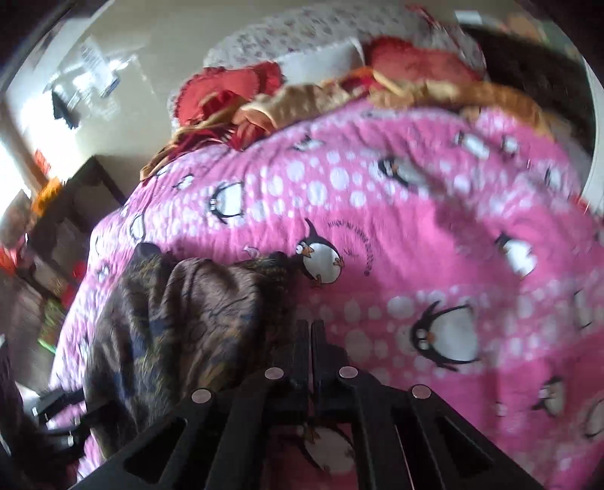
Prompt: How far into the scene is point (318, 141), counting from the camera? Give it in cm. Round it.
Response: 23 centimetres.

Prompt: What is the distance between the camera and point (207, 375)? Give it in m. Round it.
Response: 0.11 metres.

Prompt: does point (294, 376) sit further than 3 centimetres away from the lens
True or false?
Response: True.

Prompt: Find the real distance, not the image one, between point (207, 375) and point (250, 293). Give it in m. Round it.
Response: 0.06 metres.

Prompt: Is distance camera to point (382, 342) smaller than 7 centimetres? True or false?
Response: False.

